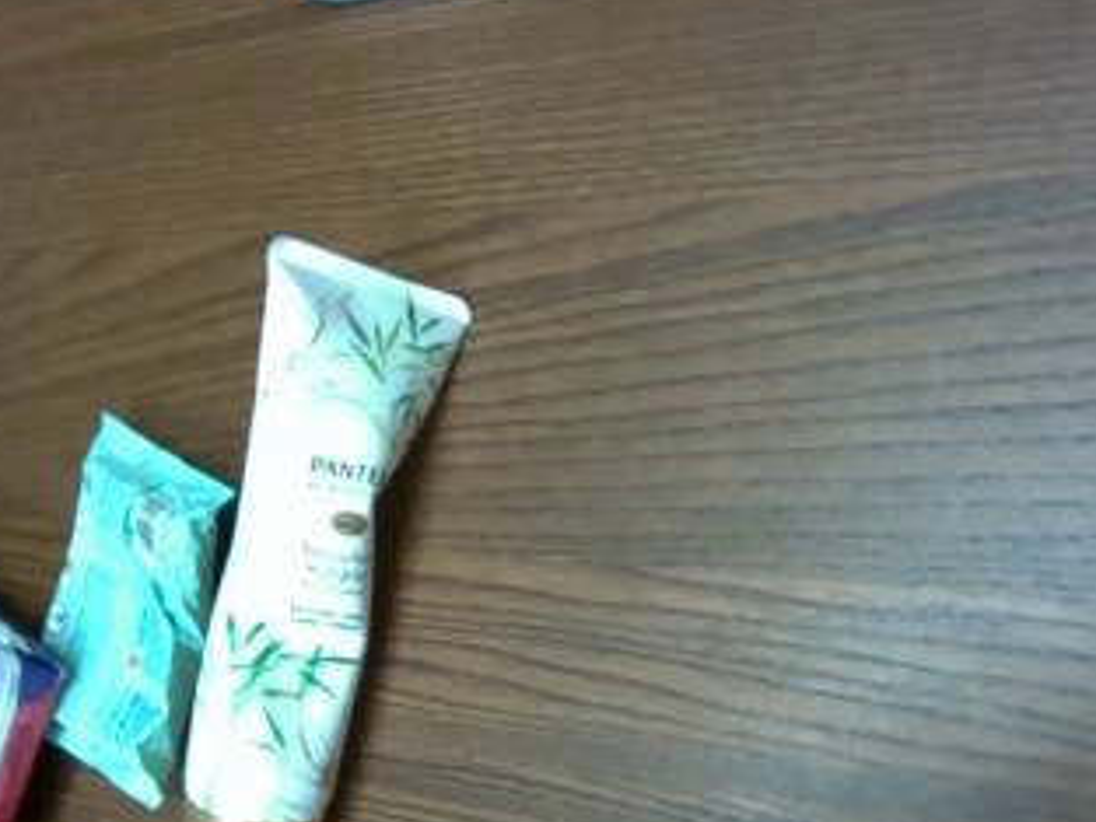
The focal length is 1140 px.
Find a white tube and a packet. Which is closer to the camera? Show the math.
White tube: pixel (358, 330), depth ≈ 36.6 cm
Packet: pixel (124, 627), depth ≈ 42.5 cm
Compare the depths: 36.6 < 42.5
Answer: white tube
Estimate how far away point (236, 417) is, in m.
0.443
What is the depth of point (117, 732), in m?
0.427
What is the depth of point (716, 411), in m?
0.359
